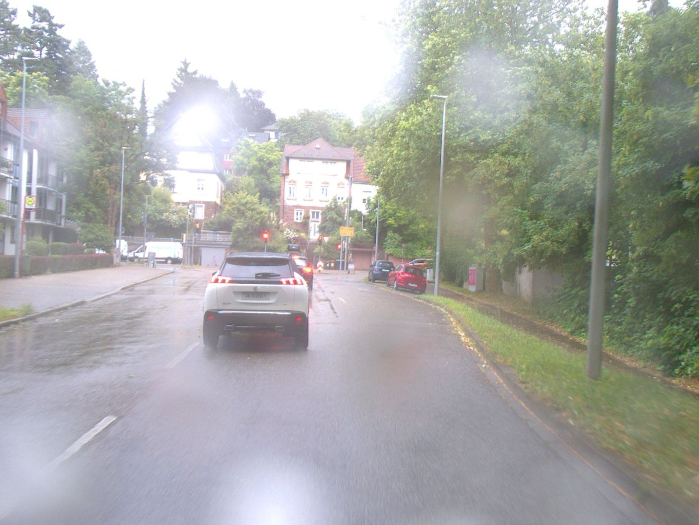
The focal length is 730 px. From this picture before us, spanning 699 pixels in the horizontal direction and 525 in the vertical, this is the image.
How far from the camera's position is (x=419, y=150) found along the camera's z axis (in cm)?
3527

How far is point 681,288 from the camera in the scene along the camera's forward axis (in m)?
20.7

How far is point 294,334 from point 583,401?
5643 mm

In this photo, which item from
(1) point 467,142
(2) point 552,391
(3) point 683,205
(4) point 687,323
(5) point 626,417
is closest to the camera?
(5) point 626,417

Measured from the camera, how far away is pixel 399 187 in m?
37.9

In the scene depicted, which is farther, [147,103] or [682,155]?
[147,103]

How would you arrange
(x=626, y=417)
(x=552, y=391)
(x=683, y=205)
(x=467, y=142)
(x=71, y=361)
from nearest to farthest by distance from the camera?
1. (x=626, y=417)
2. (x=552, y=391)
3. (x=71, y=361)
4. (x=683, y=205)
5. (x=467, y=142)

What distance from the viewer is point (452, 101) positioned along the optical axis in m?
36.0

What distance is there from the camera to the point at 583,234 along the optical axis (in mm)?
30010

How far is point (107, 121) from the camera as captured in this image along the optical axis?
2282 inches

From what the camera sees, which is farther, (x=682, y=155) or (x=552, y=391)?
(x=682, y=155)

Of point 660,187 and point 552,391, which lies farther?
point 660,187

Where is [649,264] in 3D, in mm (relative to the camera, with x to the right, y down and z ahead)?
(9438, 57, 23158)

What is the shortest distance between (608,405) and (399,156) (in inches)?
1245

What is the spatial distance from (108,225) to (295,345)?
50.8 meters

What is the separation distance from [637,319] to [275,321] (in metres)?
16.3

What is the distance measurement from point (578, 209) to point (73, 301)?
20.2 metres

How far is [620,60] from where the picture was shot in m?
8.52

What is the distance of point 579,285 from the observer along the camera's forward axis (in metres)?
28.2

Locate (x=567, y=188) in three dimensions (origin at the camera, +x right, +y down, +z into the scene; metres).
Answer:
(7.77, -2.53, 26.18)

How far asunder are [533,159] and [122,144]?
127 feet

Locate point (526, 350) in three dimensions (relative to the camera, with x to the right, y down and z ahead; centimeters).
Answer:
(262, 124, 1087)

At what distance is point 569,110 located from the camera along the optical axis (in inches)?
1152
